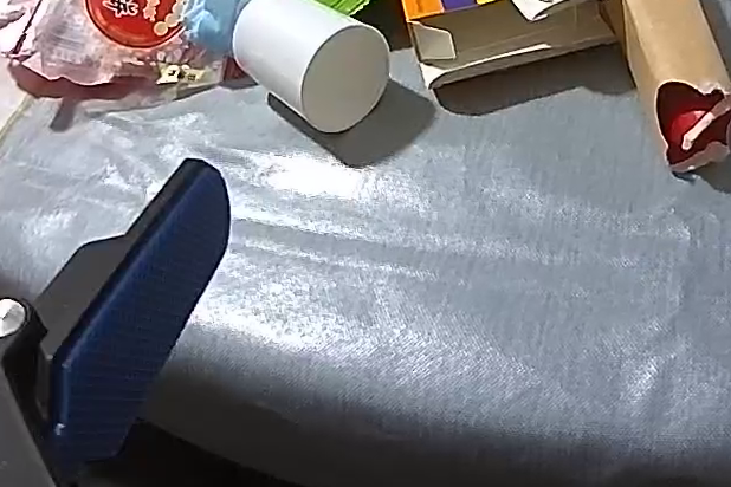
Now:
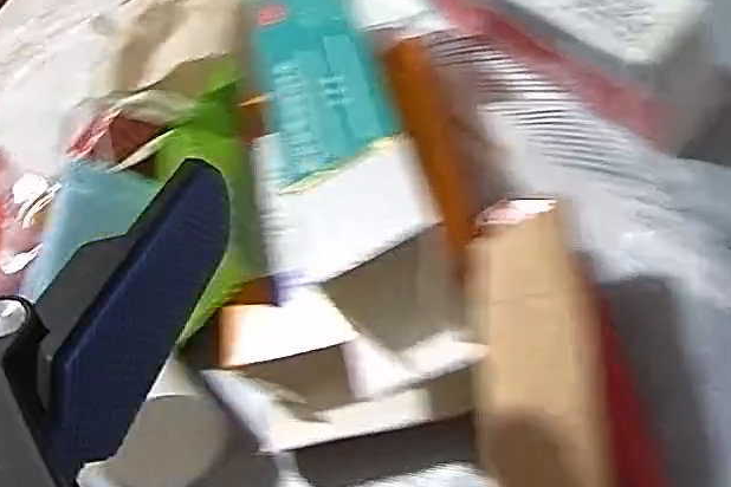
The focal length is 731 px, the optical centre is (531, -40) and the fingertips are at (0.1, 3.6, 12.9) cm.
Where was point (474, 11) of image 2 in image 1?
out of view
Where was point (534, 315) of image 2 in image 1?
out of view
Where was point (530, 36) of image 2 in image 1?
out of view
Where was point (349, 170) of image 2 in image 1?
out of view
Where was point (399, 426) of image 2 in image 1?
[538, 57]
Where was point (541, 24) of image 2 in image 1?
out of view
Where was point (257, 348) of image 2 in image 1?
[429, 7]
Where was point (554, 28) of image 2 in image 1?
out of view
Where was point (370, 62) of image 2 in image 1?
out of view
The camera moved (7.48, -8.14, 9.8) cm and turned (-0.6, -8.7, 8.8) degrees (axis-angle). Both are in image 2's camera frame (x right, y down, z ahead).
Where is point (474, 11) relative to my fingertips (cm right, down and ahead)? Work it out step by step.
Match in image 1: out of view, so can't triangulate
Depth by eye: about 23.6 cm
Right of the camera = (x - centre x) * depth / focal length = (474 - 531) * 23.6 / 731 = -1.8 cm
Down from the camera = (y - centre y) * depth / focal length = (11 - (-40)) * 23.6 / 731 = 1.6 cm
From the fingertips = (right, down, depth) - fingertips = (-1.8, 1.6, 23.6) - (0.1, 3.6, 12.9) = (-1.9, -2.0, 10.7) cm
Between the fingers? no
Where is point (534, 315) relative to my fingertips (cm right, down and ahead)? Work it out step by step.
Match in image 1: out of view, so can't triangulate
Depth by eye: about 13.2 cm
Right of the camera: about 0.1 cm
Down from the camera: about 7.0 cm
From the fingertips = (right, down, depth) - fingertips = (0.1, 7.0, 13.2) - (0.1, 3.6, 12.9) = (0.0, 3.4, 0.3) cm
Between the fingers? no
